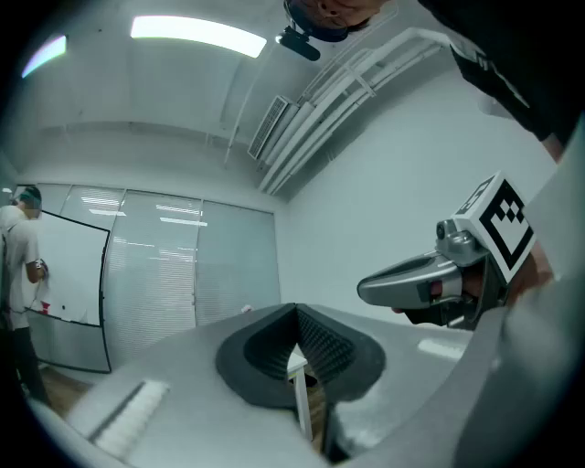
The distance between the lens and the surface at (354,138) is 53.0 in.
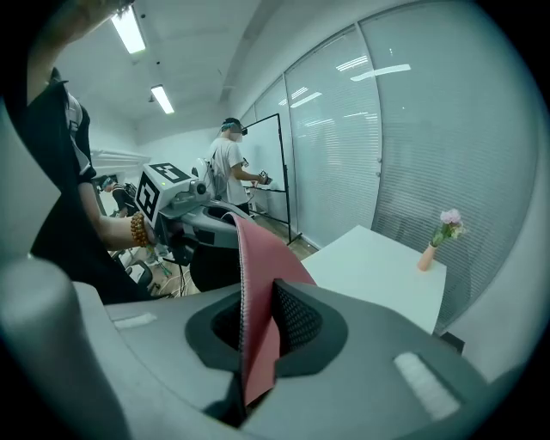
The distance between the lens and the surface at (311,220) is 66.8 in.
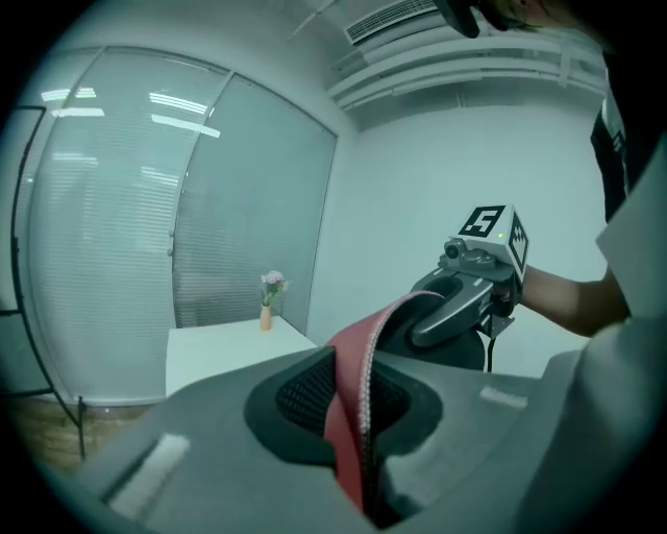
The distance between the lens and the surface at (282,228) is 43.8 in.
